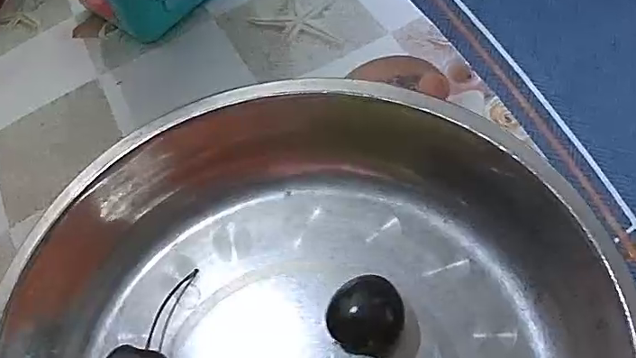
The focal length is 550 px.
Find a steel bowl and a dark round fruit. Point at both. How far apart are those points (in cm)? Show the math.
Steel bowl: at (296, 188), depth ≈ 21.6 cm
Dark round fruit: at (367, 309), depth ≈ 17.7 cm
Difference across the image ≈ 4.9 cm
Depth difference = 21.6 − 17.7 = 3.9 cm
Total distance = √(difference across the image² + depth difference²) = √(4.9² + 3.9²) = 6.3 cm
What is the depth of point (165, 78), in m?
0.25
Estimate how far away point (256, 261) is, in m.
0.21
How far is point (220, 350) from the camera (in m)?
0.20
